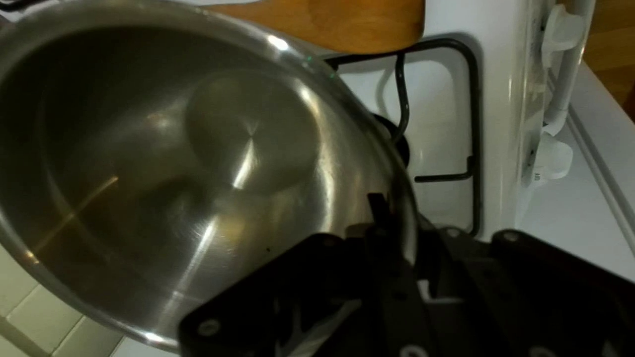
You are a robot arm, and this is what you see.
Operator: Depth of the surface at (268, 206) from the viewer in meters? No need to be exact.
Robot: 0.23 meters
Operator: Find the depth of the surface at (270, 147). Give it in meters. No need to be exact.
Robot: 0.21 meters
Operator: Which of the surface at (140, 286) and the surface at (179, 68) is at the front, depth-wise?
Robot: The surface at (179, 68)
Operator: Camera-to-surface at (298, 335) range in meters? No need to be exact.
Robot: 0.11 meters
Operator: In this picture, how far from the camera is the surface at (219, 97) in meters? No need to be exact.
Robot: 0.19 meters
Operator: Depth to the surface at (3, 291), please. Give it in meters. No need to be exact.
Robot: 0.44 meters
